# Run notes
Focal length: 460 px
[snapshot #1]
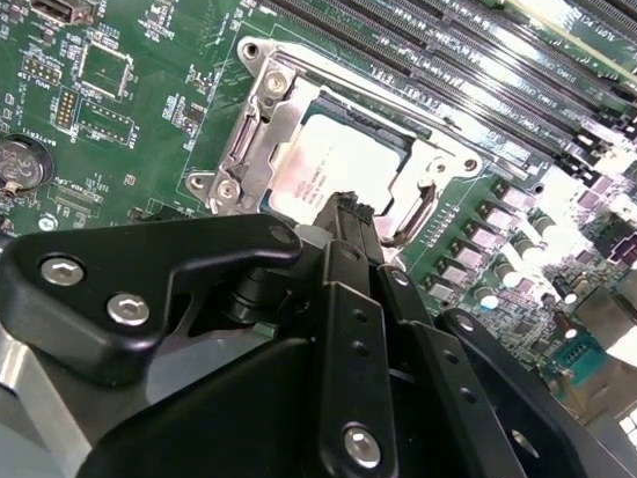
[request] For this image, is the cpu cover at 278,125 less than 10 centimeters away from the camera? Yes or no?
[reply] No.
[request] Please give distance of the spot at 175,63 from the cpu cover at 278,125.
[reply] About 4.3 centimeters, straight-line.
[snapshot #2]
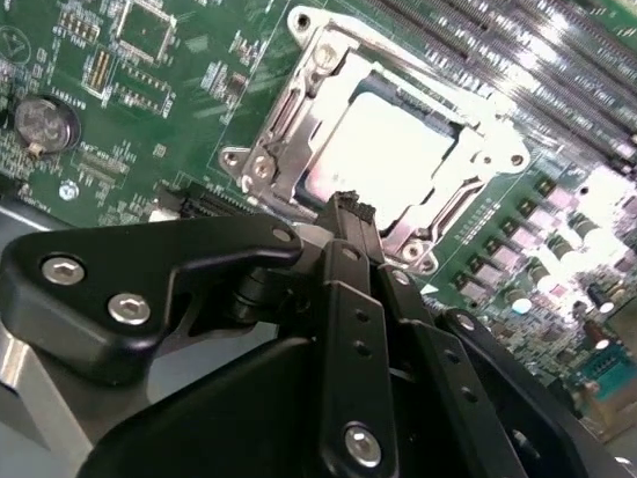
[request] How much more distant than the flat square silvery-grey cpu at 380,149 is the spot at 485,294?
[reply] About 4.0 centimeters further away.
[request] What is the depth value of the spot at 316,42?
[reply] It's roughly 15.4 centimeters from the lens.
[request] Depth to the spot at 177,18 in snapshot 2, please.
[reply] I'd estimate 15.5 centimeters.
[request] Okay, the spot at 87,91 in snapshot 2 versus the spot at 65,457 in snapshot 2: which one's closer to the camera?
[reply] The spot at 65,457 in snapshot 2, by the look of it.
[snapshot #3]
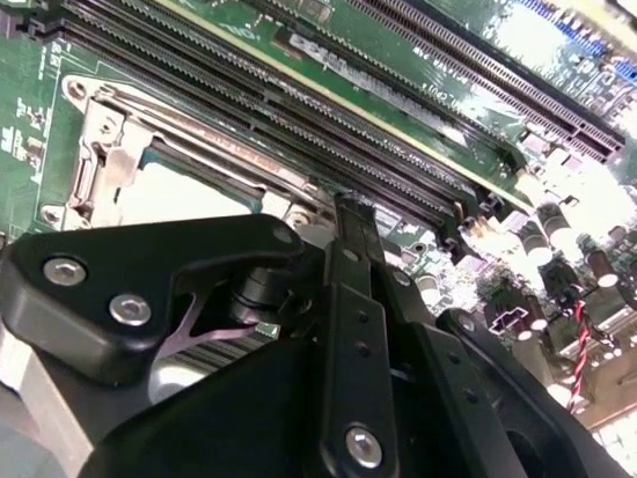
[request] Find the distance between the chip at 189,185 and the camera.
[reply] Around 15.2 centimeters.
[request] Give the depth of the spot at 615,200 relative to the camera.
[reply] Around 15.1 centimeters.
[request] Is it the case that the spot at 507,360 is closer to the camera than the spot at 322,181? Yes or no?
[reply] Yes.
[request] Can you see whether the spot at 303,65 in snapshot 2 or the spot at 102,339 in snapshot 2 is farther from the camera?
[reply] That would be the spot at 303,65 in snapshot 2.
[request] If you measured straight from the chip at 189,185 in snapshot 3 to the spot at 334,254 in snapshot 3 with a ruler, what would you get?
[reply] Close to 6.0 centimeters.
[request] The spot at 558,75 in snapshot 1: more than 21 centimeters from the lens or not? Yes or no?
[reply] No.
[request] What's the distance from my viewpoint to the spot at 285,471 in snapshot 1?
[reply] The depth is 6.3 centimeters.
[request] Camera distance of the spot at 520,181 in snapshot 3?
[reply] Estimated at 12.5 centimeters.
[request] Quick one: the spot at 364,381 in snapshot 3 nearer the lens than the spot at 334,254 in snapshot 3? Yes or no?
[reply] Yes.
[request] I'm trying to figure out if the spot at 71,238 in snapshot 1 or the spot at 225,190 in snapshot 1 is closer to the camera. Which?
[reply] The nearer one is the spot at 71,238 in snapshot 1.
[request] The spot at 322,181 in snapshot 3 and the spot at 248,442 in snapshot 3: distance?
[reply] Roughly 10.4 centimeters in a straight line.
